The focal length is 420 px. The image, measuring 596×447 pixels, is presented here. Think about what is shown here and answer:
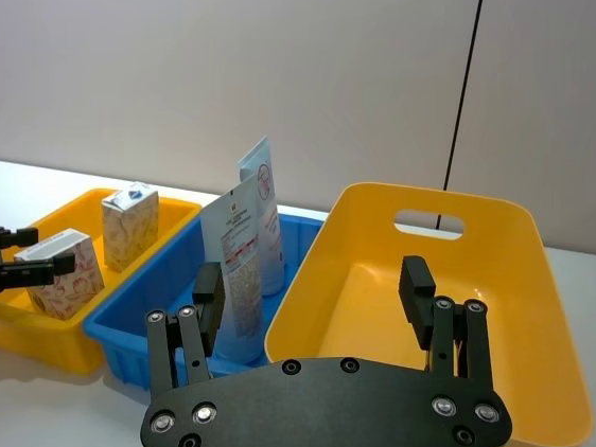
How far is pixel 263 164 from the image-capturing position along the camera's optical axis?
409 mm

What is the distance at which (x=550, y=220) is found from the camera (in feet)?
1.931

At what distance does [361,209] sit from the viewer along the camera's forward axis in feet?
1.654

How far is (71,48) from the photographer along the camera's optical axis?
0.671 meters

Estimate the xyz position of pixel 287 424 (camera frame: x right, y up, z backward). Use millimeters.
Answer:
(-3, -50, -104)

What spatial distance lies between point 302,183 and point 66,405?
1.442 ft

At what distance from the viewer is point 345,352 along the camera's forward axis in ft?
1.403

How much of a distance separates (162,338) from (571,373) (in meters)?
0.270

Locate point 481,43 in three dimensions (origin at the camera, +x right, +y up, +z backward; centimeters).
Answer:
(22.3, 21.8, -50.2)

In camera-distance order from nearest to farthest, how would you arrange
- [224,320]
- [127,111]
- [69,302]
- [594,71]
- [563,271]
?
[224,320]
[69,302]
[594,71]
[563,271]
[127,111]

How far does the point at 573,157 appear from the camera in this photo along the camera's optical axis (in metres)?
0.537

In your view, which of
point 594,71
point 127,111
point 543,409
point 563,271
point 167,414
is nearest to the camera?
point 167,414

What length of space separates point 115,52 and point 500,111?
57.6cm

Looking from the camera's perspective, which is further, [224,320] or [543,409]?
[224,320]

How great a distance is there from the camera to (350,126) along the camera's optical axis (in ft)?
1.986

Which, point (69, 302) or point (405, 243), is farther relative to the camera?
point (405, 243)

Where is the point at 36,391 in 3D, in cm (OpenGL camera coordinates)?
(-24.5, -15.8, -38.5)

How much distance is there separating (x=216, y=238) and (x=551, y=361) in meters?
0.269

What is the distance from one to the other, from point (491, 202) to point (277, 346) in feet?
0.961

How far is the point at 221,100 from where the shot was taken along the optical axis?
64.3 centimetres

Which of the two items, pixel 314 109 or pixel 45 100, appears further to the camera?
pixel 45 100

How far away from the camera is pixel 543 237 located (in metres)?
0.606

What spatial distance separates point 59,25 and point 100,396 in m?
0.584
